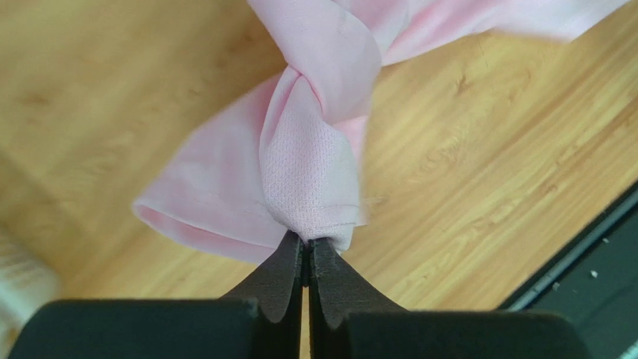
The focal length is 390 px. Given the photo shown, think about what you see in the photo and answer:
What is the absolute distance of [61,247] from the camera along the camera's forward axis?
1.192ft

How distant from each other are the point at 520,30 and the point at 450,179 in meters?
0.16

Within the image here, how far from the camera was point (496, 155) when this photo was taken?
39.6 centimetres

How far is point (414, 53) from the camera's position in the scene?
375 mm

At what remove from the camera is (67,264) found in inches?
14.40

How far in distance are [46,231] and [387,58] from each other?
1.198 ft

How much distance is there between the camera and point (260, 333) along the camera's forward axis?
0.04m

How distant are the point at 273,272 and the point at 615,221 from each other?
46.3cm

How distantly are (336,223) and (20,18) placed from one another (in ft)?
1.25

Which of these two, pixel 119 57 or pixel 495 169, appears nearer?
pixel 119 57

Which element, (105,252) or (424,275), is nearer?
(105,252)

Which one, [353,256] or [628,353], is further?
[628,353]

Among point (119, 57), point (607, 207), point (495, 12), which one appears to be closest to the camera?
point (119, 57)

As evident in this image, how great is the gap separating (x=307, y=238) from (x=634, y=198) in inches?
17.77

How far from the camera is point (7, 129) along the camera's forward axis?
13.62 inches

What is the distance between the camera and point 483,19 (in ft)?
1.23

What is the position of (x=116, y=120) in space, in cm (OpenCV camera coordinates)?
(-18.9, -5.5, 35.5)

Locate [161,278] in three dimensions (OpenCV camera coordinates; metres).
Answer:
(-0.156, 0.098, 0.377)

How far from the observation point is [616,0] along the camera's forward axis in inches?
15.11

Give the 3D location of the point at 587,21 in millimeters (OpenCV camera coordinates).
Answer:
(266, -157, 386)

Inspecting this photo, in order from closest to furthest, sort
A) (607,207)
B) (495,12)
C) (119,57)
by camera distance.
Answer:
1. (119,57)
2. (495,12)
3. (607,207)

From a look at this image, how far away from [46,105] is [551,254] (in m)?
0.53

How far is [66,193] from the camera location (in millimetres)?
358
